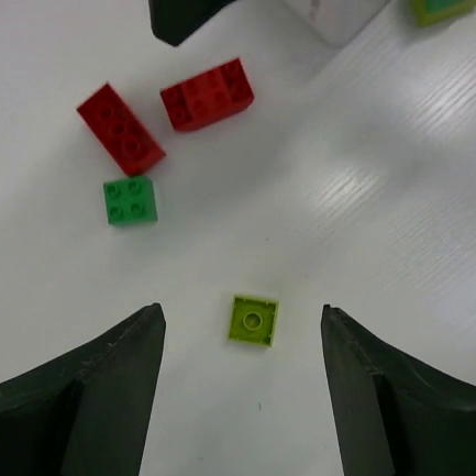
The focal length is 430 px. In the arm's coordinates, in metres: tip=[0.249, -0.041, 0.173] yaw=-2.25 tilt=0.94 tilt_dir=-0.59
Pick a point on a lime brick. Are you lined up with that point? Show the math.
Lime brick: pixel (254, 313)
Going straight down, the gripper lands at: (277, 305)
Error right in the image ≈ -0.017 m
Error up in the image ≈ -0.006 m
Image right, in the arm's axes = (cos(yaw), sin(yaw)) = (cos(-2.25), sin(-2.25)) = (-0.628, -0.778)
Image up, in the arm's axes = (-sin(yaw), cos(yaw)) = (0.778, -0.628)
Move = error right × image right + error up × image up = -0.017 × (-0.628, -0.778) + (-0.006) × (0.778, -0.628) = (0.006, 0.017) m
Goal = tip + move = (0.249, -0.041) + (0.006, 0.017) = (0.255, -0.024) m
Length of the move = √(0.006² + 0.017²) = 0.018 m
Lined up (within 0.02 m)? 0.018 < 0.02, so yes
